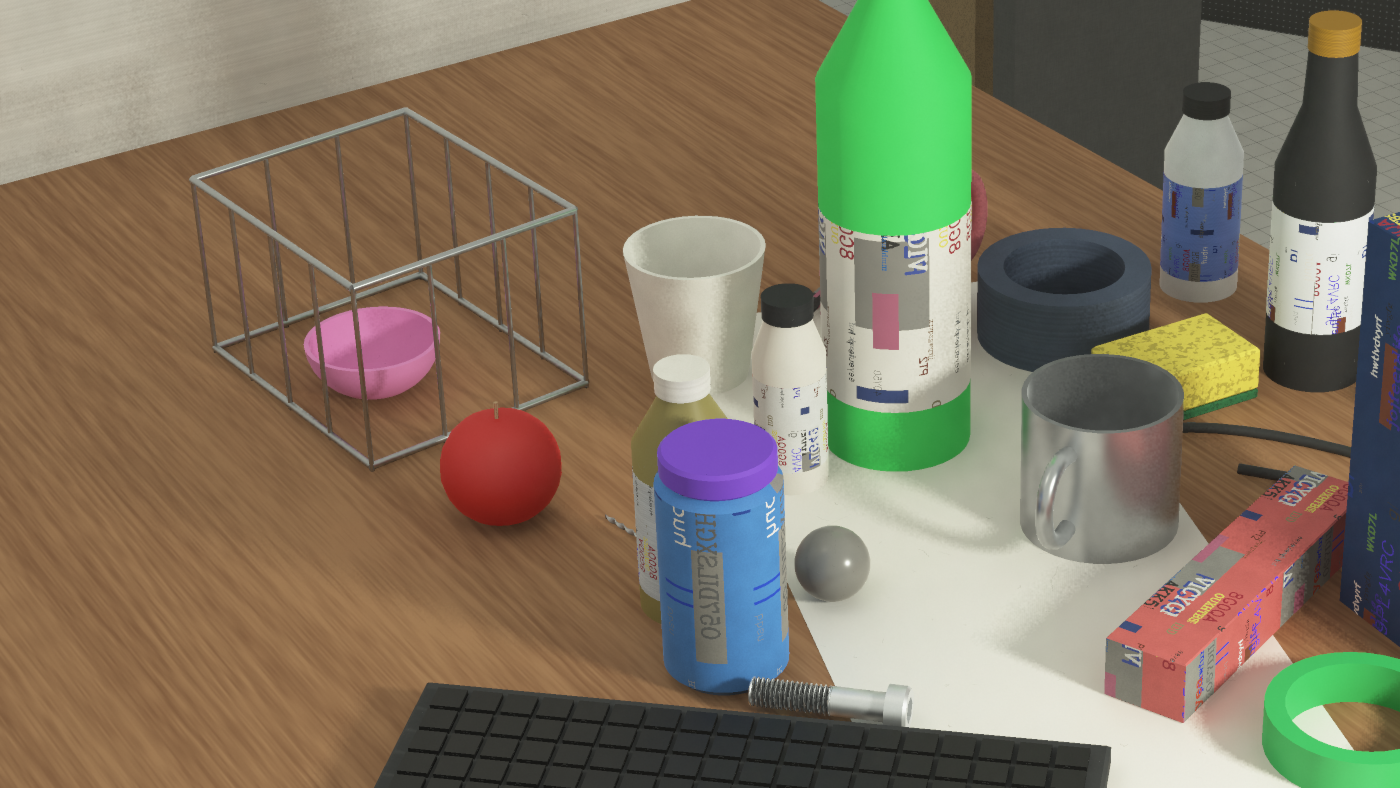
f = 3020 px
The bowl at [384, 351] is how far from the mug at [1101, 472]?
(1) 109 centimeters
(2) 74 centimeters
(3) 50 centimeters
-> 3
Depth-wise, the jar at [721, 555] or the spot at [973, 443]: which comes first?
(1) the spot at [973, 443]
(2) the jar at [721, 555]
-> 2
The bowl at [384, 351] and the mug at [1101, 472]: which one is nearer to the camera?
(1) the mug
(2) the bowl
-> 1
